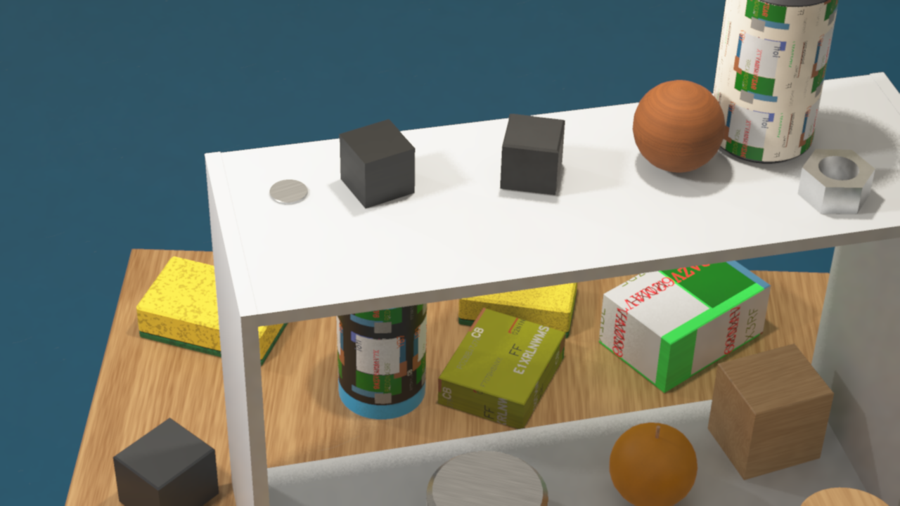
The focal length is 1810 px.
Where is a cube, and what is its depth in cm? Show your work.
Position in the image: (532, 154)
Edges: (527, 192), (536, 116)
Size in the image = sqrt((536 - 527)^2 + (192 - 116)^2) = 77 px
Actual size: about 4.6 cm
Depth = focal length * actual size / size in the image = 1810 * 4.6 / 77 = 108.1 cm
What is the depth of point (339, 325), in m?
1.336
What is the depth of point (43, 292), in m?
2.447
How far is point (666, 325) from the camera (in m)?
1.382
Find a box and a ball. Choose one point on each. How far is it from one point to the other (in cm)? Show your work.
Box: at (501, 368), depth: about 137.6 cm
Ball: at (678, 126), depth: about 108.5 cm
Gap across the image: about 19.1 cm
Depth gap = 137.6 - 108.5 = 29.1 cm
Total distance = sqrt(gap across the image^2 + depth gap^2) = sqrt(19.1^2 + 29.1^2) = 34.8 cm
